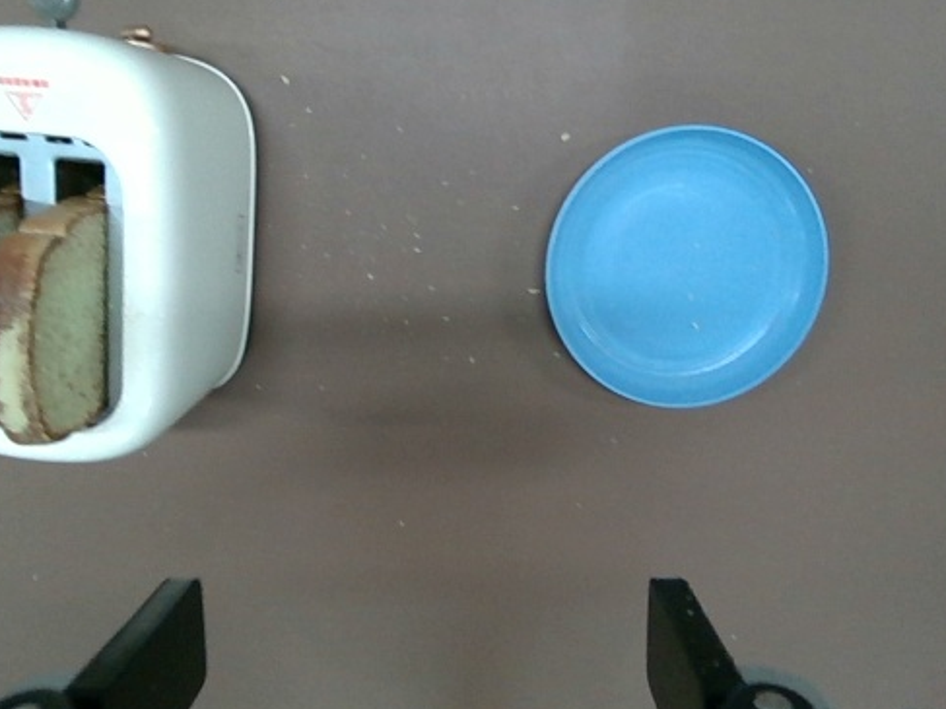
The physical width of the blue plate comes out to 0.20 m.
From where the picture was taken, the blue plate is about 0.54 m away.
